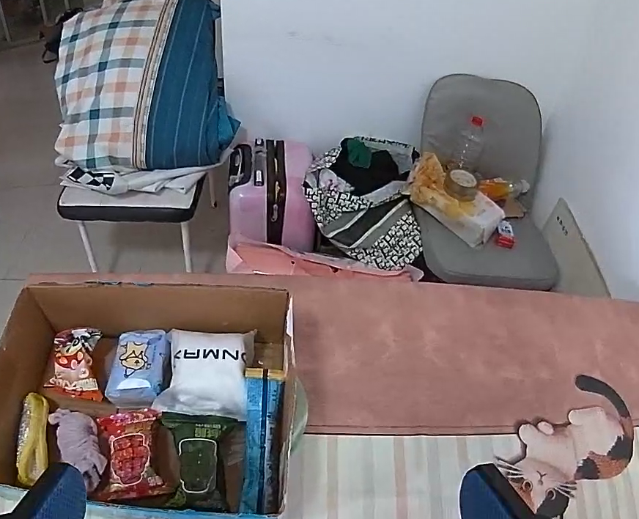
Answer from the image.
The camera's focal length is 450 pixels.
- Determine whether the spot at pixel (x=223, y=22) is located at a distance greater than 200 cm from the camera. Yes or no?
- No
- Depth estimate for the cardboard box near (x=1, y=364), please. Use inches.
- 15.9 in
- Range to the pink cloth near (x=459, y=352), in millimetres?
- 593 mm
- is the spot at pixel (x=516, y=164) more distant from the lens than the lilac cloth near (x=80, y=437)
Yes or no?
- Yes
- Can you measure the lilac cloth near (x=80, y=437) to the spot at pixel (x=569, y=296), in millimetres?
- 758 mm
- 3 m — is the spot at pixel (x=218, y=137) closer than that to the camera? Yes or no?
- Yes
